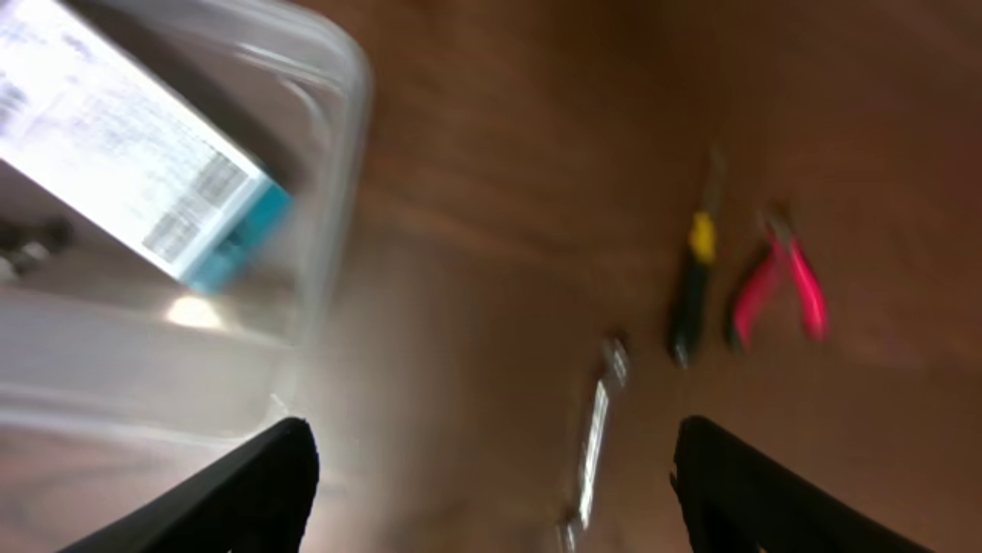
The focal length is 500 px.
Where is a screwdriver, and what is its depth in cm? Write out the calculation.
Position in the image: (700, 248)
Endpoints: (679, 364), (717, 147)
Size in the image = √((717 − 679)² + (364 − 147)²) = 220 px
Physical size ≈ 15.1 cm
Depth = focal length × physical size ÷ size in the image = 500 × 15.1 ÷ 220 = 34.3 cm
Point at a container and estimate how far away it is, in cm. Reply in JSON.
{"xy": [141, 358], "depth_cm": 29.6}
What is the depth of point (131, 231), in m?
0.256
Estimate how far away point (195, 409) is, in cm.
30.9
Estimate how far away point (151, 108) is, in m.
0.244
